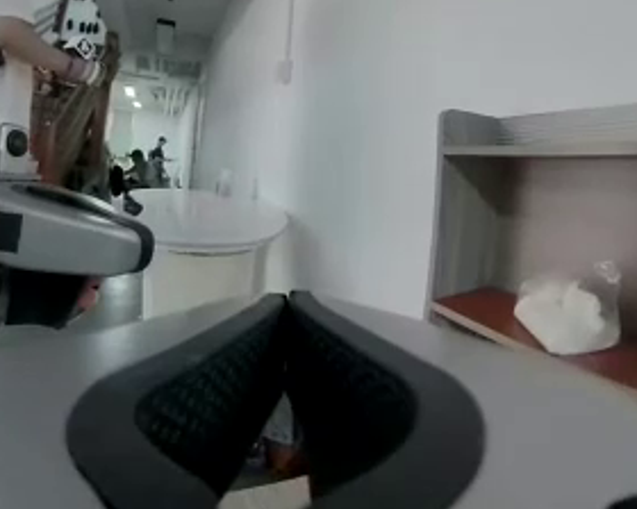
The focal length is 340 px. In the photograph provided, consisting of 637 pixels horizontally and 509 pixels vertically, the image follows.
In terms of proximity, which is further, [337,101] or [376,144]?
[337,101]

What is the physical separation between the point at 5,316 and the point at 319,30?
1181 millimetres

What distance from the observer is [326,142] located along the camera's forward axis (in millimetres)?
1025

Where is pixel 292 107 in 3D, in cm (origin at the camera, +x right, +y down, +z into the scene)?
(-10.2, -57.0, 126.1)

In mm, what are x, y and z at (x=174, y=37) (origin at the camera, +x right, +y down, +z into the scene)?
(-1696, -2390, 3167)

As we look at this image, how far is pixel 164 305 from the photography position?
90.3cm

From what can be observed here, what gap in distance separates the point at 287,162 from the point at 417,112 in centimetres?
74.9

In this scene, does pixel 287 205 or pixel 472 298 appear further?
pixel 287 205

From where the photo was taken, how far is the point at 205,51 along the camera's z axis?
350.5cm

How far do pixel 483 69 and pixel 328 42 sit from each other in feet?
2.148

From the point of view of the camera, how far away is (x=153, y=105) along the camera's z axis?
3878 mm

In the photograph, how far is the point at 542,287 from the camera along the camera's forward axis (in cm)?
39.8

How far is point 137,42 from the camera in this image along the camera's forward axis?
3.428 meters

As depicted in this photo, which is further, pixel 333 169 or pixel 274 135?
pixel 274 135

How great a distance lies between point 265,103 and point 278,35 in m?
0.356

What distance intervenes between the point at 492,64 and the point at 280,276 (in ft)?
3.701

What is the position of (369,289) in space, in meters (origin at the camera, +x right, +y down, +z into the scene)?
(0.124, 0.088, 0.874)

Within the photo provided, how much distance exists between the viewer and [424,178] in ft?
2.175

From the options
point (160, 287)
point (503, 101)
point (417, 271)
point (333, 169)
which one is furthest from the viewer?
point (333, 169)

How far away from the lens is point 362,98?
821 millimetres

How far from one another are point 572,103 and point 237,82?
7.398 feet

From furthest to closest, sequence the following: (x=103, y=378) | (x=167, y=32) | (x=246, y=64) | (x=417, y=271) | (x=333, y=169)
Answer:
(x=167, y=32) → (x=246, y=64) → (x=333, y=169) → (x=417, y=271) → (x=103, y=378)

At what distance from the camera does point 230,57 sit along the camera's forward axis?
241.0 cm
